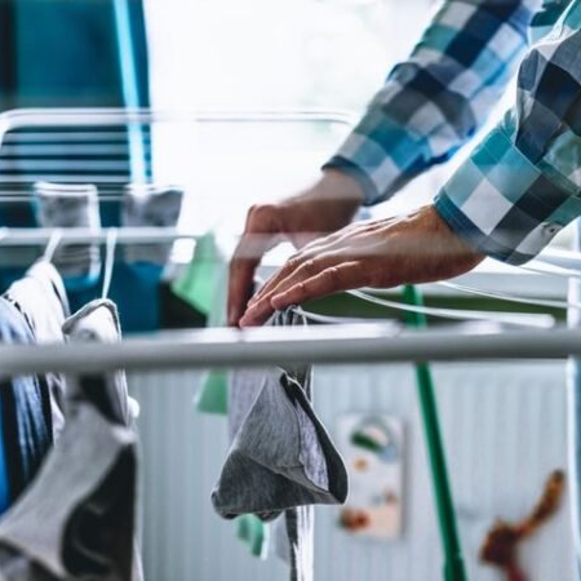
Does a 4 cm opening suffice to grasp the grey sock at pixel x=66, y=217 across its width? no
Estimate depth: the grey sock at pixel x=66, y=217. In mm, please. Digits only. 2049
